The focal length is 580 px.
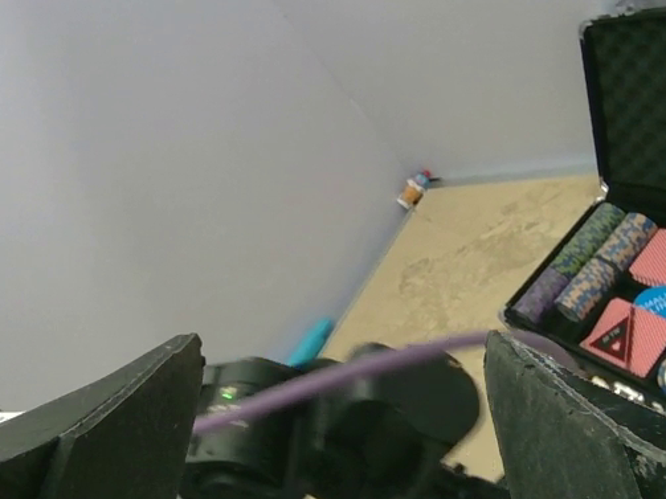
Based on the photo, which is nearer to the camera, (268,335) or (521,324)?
(521,324)

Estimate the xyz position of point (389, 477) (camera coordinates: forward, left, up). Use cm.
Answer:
(29.8, -3.0, -12.0)

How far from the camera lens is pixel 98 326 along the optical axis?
0.814 m

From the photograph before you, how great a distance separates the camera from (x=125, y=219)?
2.736 ft

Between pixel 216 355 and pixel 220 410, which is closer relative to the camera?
pixel 220 410

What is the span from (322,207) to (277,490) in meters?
0.762

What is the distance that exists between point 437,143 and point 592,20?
408 millimetres

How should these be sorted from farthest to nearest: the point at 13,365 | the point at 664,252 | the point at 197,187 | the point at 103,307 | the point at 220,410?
the point at 197,187
the point at 103,307
the point at 13,365
the point at 664,252
the point at 220,410

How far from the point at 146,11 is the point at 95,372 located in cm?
52.4

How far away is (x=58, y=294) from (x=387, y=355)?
0.644m

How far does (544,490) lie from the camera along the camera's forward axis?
0.102m

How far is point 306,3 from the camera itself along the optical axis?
0.924 meters

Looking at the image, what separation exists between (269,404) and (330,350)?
646 millimetres

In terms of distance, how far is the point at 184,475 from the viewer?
294 millimetres

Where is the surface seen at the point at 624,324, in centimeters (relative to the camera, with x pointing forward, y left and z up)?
(58.9, -30.4, -7.9)

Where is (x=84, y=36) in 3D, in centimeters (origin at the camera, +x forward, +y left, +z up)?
(79.9, 33.9, 29.0)

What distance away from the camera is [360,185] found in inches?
42.28

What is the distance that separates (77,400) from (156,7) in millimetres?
873

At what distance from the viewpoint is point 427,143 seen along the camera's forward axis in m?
1.041

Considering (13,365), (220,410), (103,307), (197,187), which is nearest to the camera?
(220,410)

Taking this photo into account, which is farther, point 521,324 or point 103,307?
point 103,307

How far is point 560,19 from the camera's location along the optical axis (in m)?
0.690

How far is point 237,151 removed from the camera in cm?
93.3
